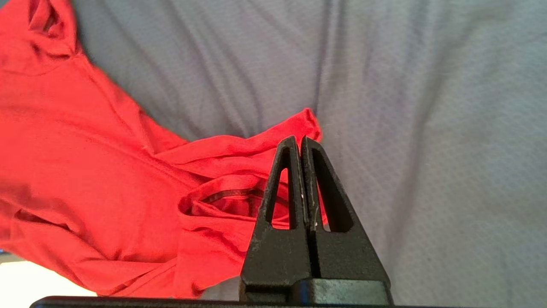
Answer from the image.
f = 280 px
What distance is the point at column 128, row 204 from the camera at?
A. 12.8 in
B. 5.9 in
A

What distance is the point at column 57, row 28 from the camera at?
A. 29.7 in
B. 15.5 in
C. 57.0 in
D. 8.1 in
B

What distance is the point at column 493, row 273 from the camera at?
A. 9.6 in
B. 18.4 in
A

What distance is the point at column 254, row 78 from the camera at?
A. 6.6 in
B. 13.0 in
B

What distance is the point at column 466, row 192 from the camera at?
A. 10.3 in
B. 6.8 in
A

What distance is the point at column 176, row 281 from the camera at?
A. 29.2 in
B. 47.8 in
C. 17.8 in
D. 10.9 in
D

